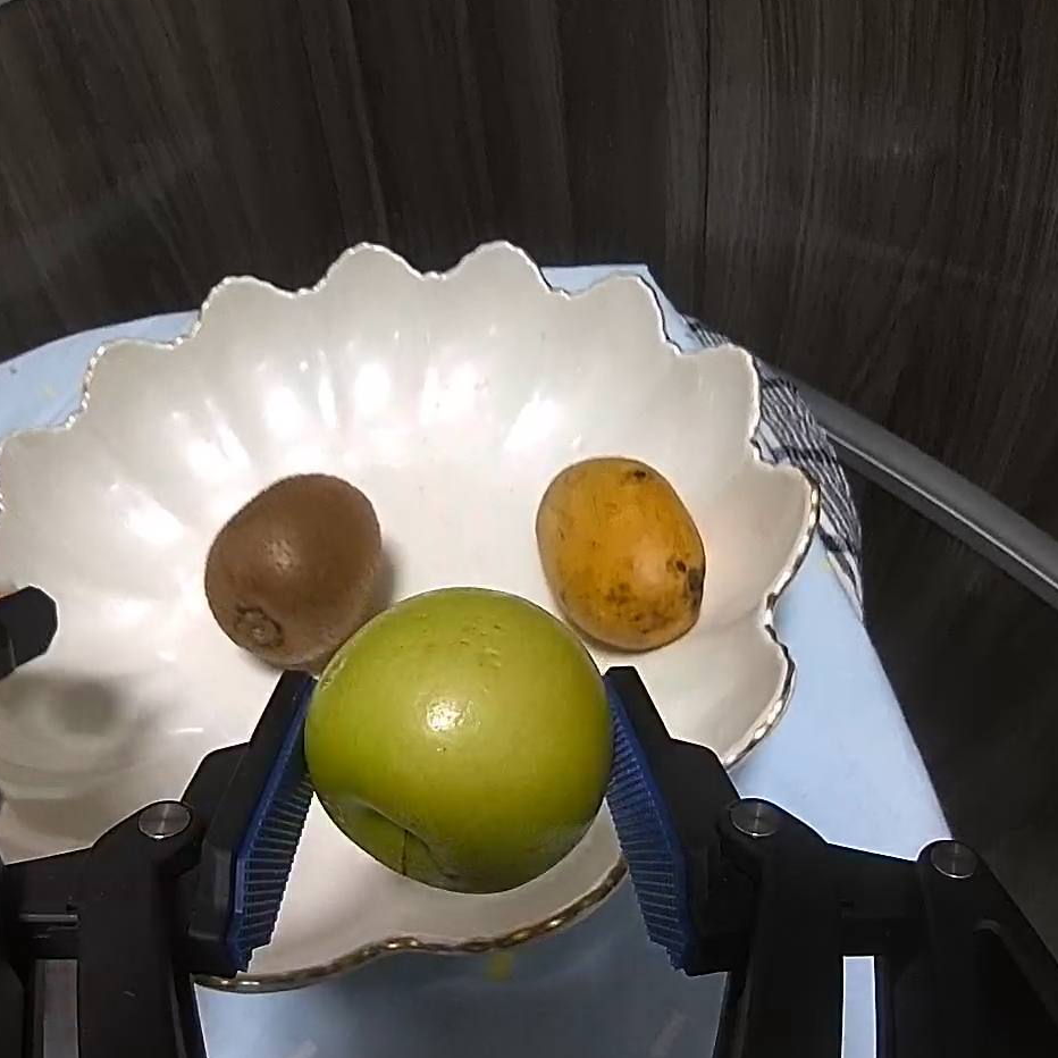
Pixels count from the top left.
[request] To get the small yellow fruit @ (619, 542) sliding toward the green apple, which side of it do I hit, right or left, camera view?
[A] right
[B] left
[reply] [A]
[request] Starting a slow downward pan at the top of the picture, which would a viewer see before the other: the small yellow fruit @ (619, 542) or the green apple?
[A] the green apple
[B] the small yellow fruit
[reply] [B]
[request] Printing this photo line by line beginning at the top, would the small yellow fruit @ (619, 542) start printing later than the green apple?
[A] no
[B] yes
[reply] [A]
[request] If they were matching objects, which would take up fewer pixels in this wrist-camera shot, the green apple or the small yellow fruit @ (619, 542)?
[A] the small yellow fruit
[B] the green apple
[reply] [A]
[request] If the green apple started tipping sideways toward the small yellow fruit @ (619, 542), which side of the green apple, right or left as the camera sees it, would need a brace?
[A] left
[B] right
[reply] [B]
